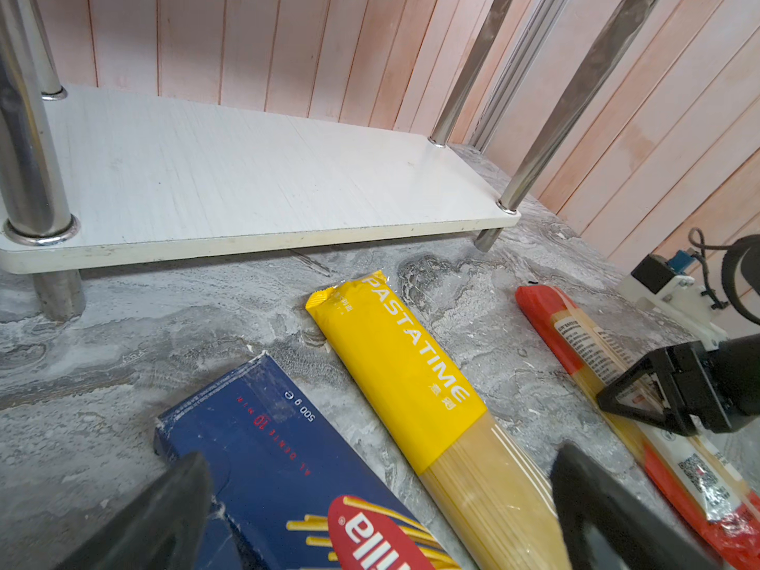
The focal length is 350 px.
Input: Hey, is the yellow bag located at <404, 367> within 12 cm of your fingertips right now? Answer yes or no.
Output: no
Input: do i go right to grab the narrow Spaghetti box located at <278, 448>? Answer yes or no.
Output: no
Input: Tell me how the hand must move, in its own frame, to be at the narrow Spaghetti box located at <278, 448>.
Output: left 5.2 cm, down 7.6 cm and forward 6.5 cm
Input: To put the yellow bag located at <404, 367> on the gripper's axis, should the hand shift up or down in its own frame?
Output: down
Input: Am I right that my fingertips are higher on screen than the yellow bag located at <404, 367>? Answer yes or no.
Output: no
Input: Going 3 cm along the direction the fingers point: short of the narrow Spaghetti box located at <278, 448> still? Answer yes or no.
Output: yes
